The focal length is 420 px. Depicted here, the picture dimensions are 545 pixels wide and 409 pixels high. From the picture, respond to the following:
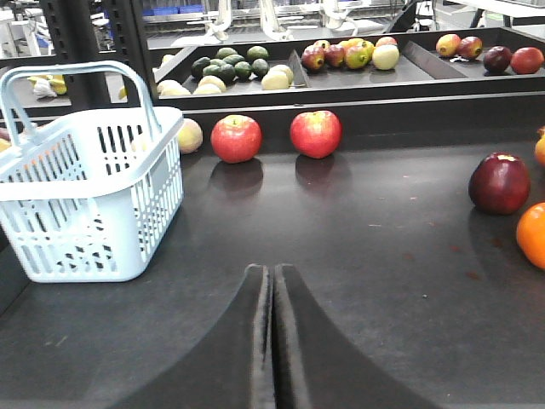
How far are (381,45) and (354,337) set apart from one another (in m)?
1.214

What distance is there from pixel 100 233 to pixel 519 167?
1.792ft

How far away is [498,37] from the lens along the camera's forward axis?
61.83 inches

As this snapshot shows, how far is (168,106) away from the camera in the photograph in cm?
103.9

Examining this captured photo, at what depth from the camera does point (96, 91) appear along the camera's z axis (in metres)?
0.986

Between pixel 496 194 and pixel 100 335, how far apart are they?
1.737ft

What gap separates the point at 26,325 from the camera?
482 millimetres

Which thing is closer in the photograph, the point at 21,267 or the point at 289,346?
the point at 289,346

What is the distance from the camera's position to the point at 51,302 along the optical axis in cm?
51.2

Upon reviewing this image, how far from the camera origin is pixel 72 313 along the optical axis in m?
0.493

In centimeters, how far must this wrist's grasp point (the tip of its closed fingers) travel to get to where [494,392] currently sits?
34.7

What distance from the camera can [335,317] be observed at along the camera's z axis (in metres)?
0.457

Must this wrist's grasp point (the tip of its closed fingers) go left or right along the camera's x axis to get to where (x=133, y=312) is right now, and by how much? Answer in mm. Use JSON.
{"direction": "left", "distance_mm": 157}

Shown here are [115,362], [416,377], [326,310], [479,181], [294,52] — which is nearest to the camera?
[416,377]

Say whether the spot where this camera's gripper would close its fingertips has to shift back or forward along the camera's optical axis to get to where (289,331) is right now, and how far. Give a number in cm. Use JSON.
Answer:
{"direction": "back", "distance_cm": 3.7}

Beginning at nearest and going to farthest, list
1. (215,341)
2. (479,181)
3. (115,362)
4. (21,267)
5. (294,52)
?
1. (215,341)
2. (115,362)
3. (21,267)
4. (479,181)
5. (294,52)

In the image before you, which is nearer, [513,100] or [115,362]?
[115,362]

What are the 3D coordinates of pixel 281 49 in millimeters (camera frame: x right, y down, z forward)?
(44, -556, 1654)

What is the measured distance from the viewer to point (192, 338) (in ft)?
1.466

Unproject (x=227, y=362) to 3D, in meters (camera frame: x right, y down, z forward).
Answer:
(-0.007, 0.028, 0.070)

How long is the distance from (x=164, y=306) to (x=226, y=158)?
38.5 centimetres

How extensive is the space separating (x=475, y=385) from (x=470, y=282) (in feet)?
0.469

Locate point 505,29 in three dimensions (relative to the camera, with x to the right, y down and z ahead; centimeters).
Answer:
(86.6, -59.8, 156.0)

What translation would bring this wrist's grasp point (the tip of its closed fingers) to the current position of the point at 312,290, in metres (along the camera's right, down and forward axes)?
(0.050, 0.087, 0.377)

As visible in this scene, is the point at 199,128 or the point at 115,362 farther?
the point at 199,128

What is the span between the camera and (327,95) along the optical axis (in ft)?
3.292

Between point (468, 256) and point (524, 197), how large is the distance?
13.2 centimetres
